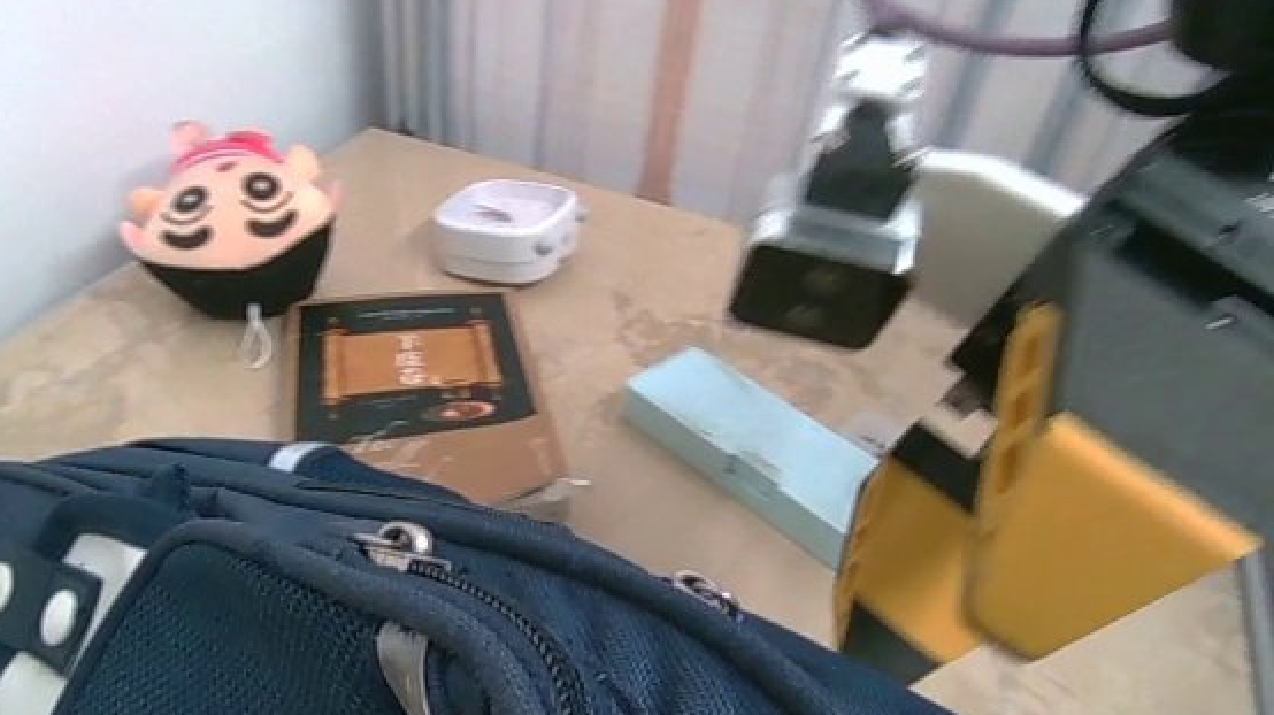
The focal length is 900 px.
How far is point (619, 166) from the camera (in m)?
0.829
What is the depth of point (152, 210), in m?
0.565
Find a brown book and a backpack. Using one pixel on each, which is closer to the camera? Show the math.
Brown book: pixel (408, 380), depth ≈ 53.1 cm
Backpack: pixel (106, 679), depth ≈ 12.4 cm
Compare the depths: 12.4 < 53.1
Closer: backpack
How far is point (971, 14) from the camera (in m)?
0.642
